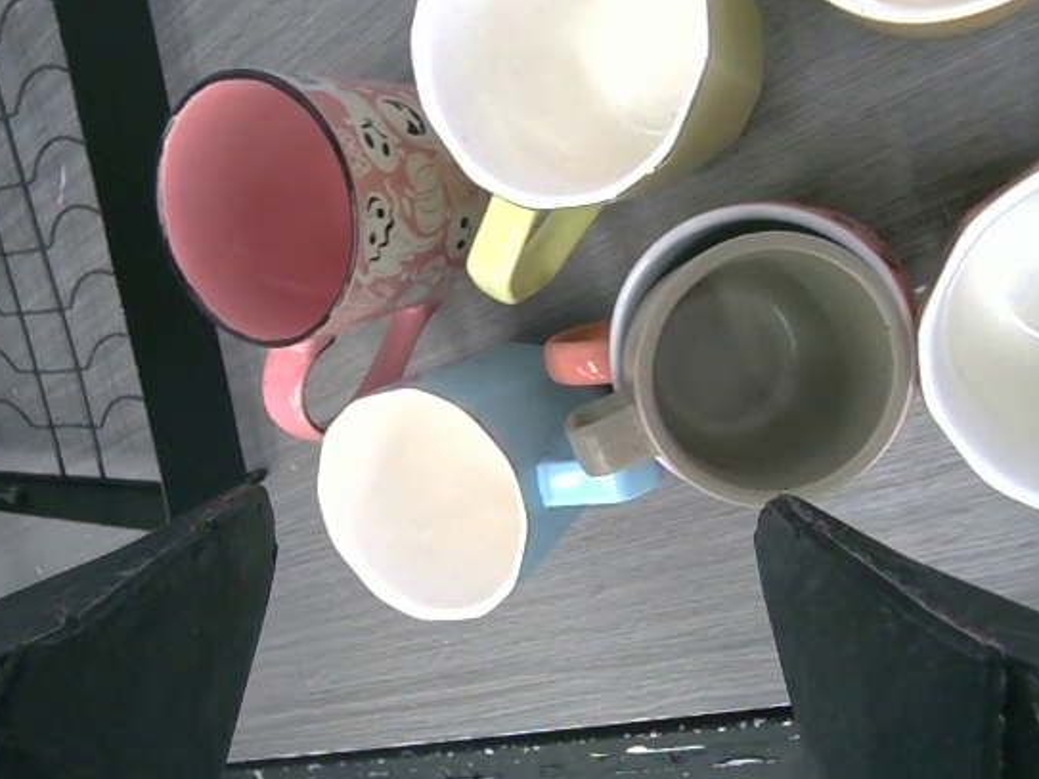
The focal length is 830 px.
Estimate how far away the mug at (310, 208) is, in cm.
31.3
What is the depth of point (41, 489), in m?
0.483
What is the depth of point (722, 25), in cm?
20.4
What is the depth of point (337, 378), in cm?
42.0
